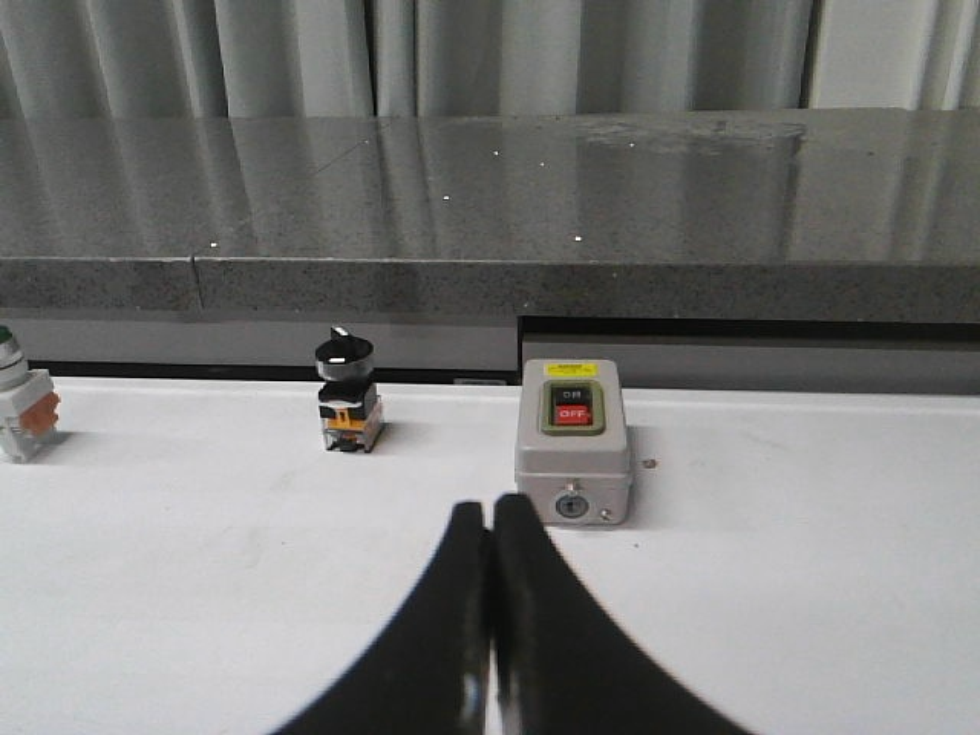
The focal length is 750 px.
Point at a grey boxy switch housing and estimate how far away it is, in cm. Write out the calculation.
Location: (573, 463)
Edges: (516, 442), (628, 442)
Size in pixels = 628 - 516 = 112 px
True size ≈ 5.6 cm
Distance from the camera = focal length × true size / size in pixels = 750 × 5.6 / 112 = 37.5 cm
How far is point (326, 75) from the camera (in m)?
1.052
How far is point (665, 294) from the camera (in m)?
0.484
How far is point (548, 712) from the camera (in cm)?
6.2
